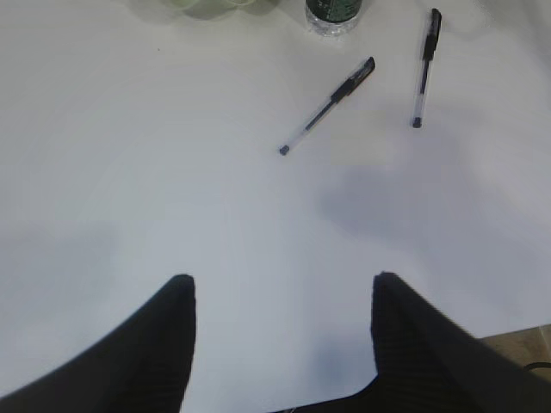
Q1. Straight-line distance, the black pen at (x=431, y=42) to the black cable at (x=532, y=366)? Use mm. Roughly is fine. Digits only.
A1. 343

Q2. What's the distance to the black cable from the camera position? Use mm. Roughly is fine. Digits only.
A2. 394

